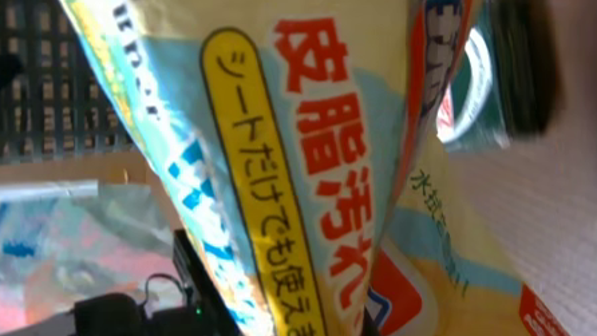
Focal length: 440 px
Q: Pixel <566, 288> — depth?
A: 0.17 metres.
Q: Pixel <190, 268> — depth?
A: 0.60 metres.
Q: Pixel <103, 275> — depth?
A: 1.06 metres.
